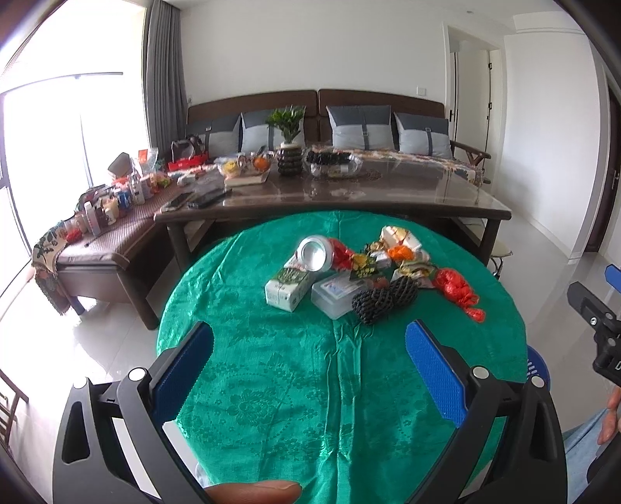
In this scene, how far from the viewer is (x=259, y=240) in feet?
1.83

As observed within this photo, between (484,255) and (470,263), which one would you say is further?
(484,255)

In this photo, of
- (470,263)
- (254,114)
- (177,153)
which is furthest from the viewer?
(254,114)

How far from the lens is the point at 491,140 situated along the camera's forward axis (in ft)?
6.80

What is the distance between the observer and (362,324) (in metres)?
0.34

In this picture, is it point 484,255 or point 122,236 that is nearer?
point 122,236

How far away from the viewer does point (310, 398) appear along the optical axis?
0.25 meters

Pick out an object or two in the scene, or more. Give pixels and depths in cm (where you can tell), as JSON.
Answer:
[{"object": "dark coffee table", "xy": [349, 198], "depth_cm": 69.5}, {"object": "crumpled red bag", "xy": [458, 291], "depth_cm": 35.0}, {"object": "clear plastic box", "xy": [338, 295]}, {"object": "tipped can", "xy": [313, 254], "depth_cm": 37.8}, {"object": "green cloth", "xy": [311, 388], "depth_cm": 25.8}, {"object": "cluttered bench", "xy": [113, 217], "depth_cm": 84.9}]

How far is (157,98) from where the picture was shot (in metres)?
1.45

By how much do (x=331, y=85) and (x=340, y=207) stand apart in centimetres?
186.3

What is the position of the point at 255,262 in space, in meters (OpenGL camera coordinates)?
(-0.113, -0.005, -0.485)

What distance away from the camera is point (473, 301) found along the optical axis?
0.33 metres

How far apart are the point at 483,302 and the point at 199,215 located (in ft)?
2.56

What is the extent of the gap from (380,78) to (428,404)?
248.9 cm

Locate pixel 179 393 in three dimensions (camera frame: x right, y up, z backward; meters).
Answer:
(-0.051, -0.052, -0.072)

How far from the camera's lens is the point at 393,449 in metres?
0.18

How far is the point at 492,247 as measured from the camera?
2.537 feet

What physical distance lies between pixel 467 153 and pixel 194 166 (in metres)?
2.38
